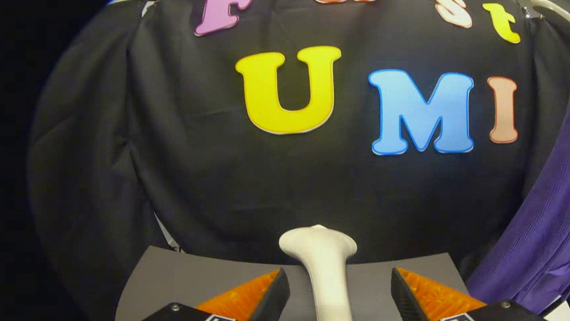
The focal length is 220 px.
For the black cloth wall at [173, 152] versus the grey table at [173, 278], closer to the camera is the grey table.
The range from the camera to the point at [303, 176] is 69.2 centimeters.
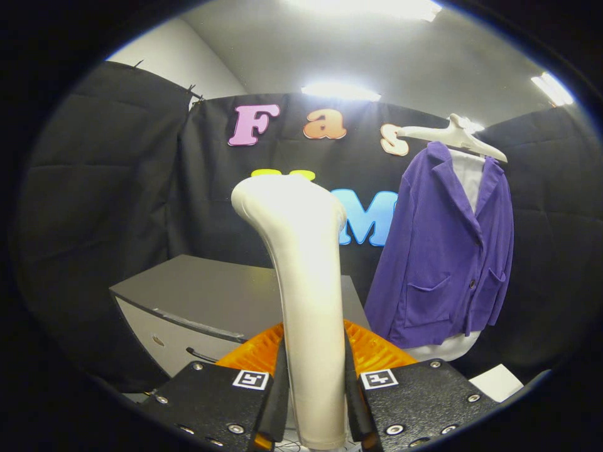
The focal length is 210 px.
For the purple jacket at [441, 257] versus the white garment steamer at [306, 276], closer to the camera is the white garment steamer.
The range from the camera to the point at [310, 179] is 99.1 centimeters.
